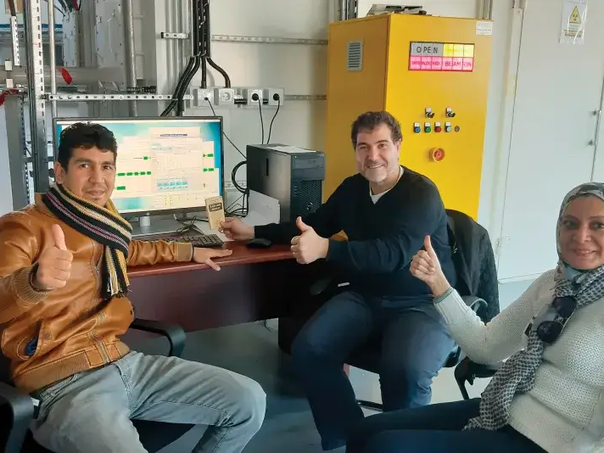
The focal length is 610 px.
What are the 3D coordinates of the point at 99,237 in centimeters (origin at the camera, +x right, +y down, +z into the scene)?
(-55, 3, 165)

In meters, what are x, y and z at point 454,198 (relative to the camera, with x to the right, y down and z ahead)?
(0.84, -0.16, 3.40)

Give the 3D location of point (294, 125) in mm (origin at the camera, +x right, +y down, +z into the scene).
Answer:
(-41, -569, 3437)

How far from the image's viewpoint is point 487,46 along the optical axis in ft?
10.6

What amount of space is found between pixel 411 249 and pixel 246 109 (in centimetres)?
156

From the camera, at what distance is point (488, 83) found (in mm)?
3338

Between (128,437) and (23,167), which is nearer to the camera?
(128,437)

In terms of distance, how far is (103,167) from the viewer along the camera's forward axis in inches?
65.9

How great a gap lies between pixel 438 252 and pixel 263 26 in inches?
67.5

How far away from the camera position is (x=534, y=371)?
1414 millimetres

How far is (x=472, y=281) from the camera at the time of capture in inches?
84.4

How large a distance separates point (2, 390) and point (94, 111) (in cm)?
281

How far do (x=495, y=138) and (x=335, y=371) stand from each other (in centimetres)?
236

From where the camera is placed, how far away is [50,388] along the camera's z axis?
152 centimetres

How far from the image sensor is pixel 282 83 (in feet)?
11.0

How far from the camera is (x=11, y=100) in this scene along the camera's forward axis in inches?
114

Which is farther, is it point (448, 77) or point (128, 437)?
point (448, 77)

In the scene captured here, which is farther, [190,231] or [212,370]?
[190,231]

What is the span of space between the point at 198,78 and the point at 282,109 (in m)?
0.52

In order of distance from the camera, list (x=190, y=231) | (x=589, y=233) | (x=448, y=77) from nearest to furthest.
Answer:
(x=589, y=233)
(x=190, y=231)
(x=448, y=77)

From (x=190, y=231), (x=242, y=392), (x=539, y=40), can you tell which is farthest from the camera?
(x=539, y=40)

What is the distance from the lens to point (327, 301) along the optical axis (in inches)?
86.7

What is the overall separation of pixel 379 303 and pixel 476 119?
1642 mm
